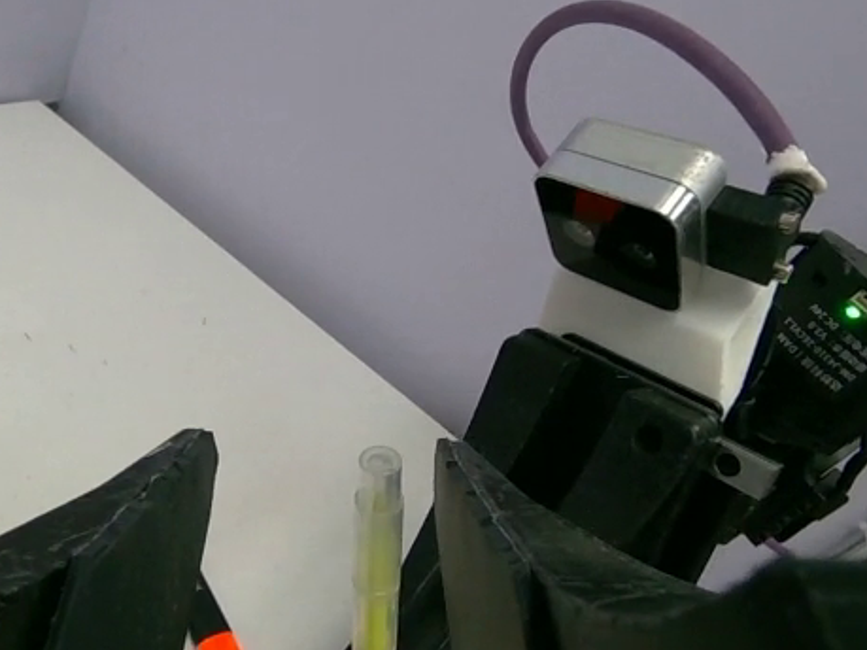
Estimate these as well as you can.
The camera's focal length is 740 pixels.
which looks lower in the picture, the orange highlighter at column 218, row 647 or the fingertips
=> The orange highlighter at column 218, row 647 is lower in the picture.
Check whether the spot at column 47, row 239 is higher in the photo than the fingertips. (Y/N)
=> Y.
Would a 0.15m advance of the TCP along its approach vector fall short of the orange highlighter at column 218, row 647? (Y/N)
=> N
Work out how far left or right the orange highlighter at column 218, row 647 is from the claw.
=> Looks like 81mm to the left.
